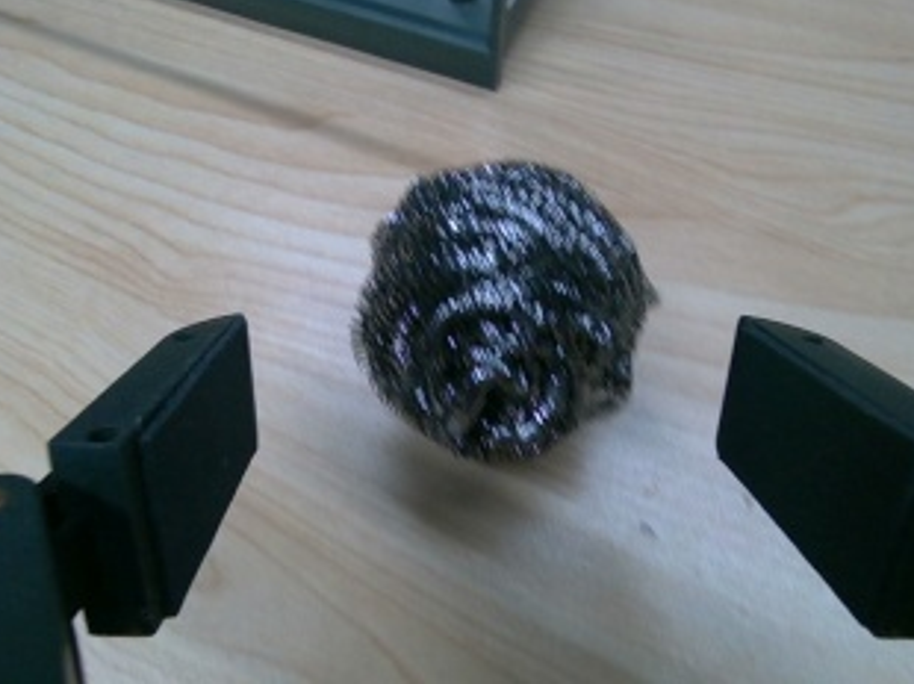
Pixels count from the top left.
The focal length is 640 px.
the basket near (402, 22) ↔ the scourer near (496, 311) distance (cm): 13.7
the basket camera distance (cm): 20.3
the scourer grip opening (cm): 5.1
